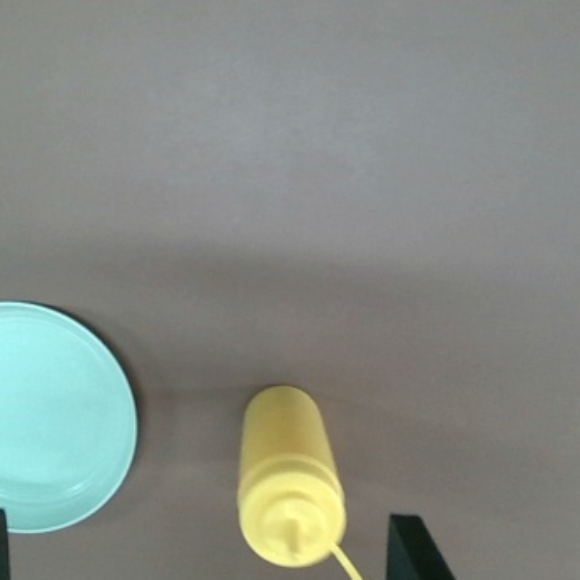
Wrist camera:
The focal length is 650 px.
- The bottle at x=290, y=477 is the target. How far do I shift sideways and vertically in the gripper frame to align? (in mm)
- 38 mm right, 70 mm down.
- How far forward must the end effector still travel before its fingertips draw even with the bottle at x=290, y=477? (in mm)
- 206 mm forward.
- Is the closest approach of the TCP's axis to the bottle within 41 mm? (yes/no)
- no
